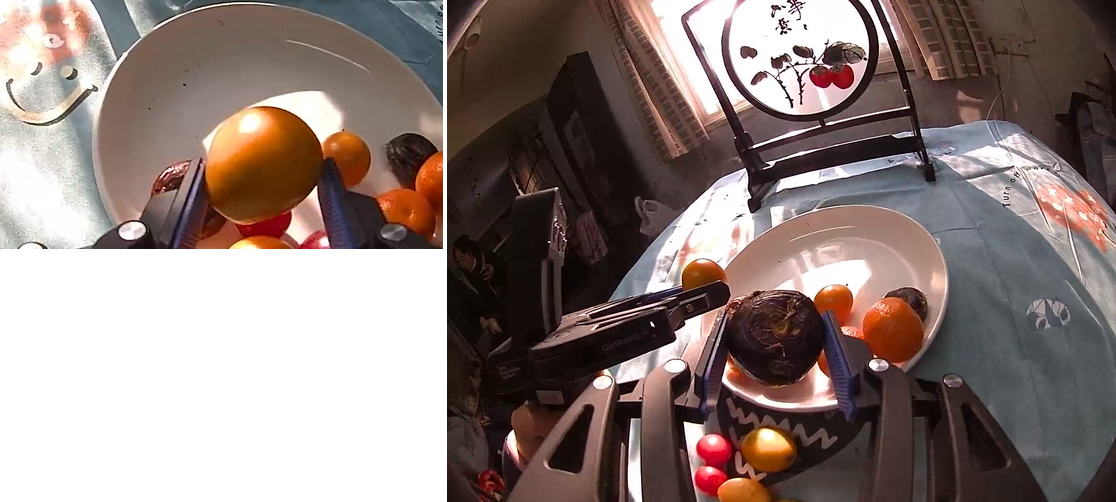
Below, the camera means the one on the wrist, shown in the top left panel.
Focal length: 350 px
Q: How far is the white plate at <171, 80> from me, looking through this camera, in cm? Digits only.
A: 25
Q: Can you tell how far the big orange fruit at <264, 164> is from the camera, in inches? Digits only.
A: 4
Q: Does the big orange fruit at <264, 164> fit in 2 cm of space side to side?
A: no
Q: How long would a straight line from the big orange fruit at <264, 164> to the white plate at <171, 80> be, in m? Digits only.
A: 0.16
